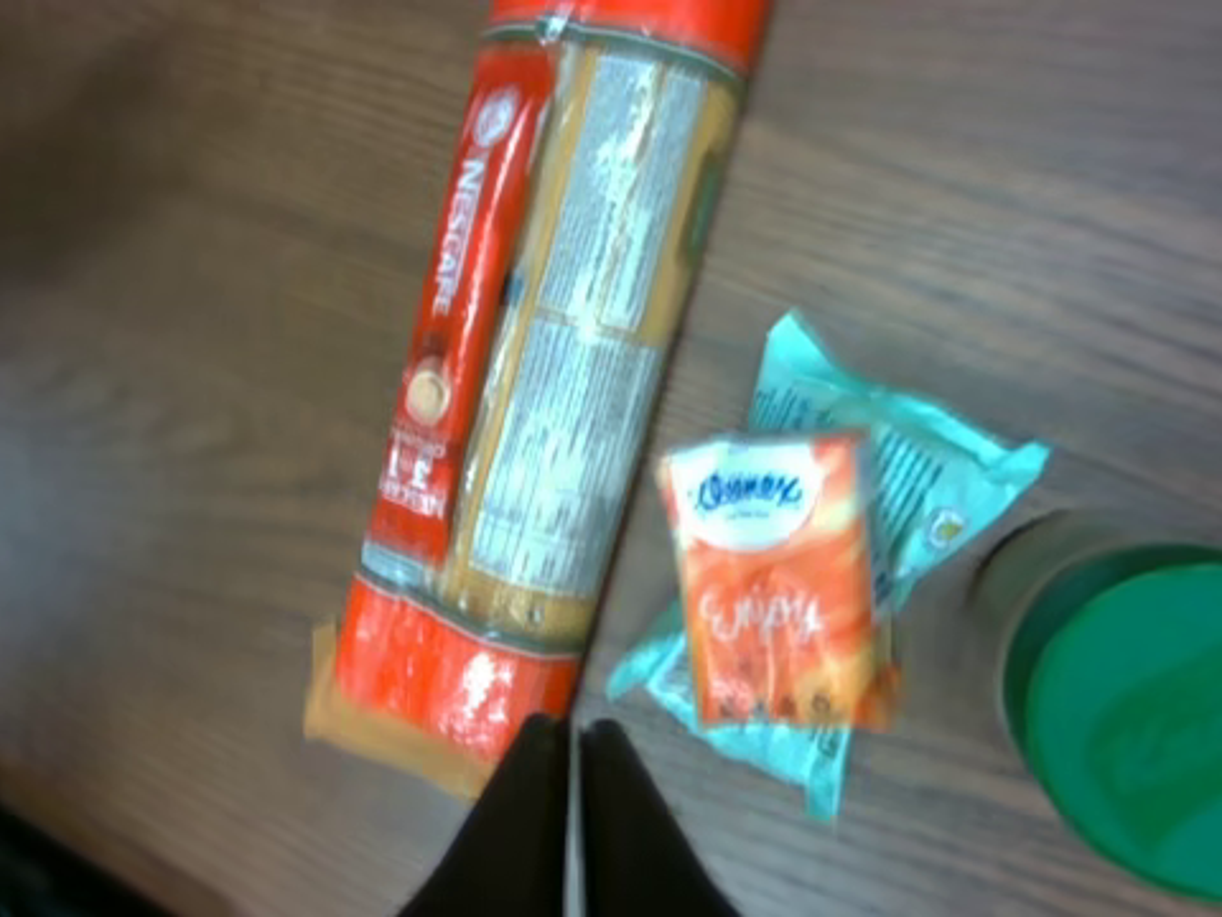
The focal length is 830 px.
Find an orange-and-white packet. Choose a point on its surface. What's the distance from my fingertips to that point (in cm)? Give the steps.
Where the fingertips would meet: at (576, 758), depth ≈ 9.5 cm
Orange-and-white packet: at (765, 495), depth ≈ 20.2 cm
Ahead = object depth - fingertip depth = 20.2 - 9.5 = 10.7 cm
Right of the fingertips ≈ 4.6 cm
Down from the fingertips ≈ -2.5 cm
Distance = √(ahead² + right² + down²) = √(10.7² + 4.6² + (-2.5)²) = 11.9 cm
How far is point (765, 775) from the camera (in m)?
0.265
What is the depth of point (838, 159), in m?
0.251
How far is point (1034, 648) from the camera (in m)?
0.170
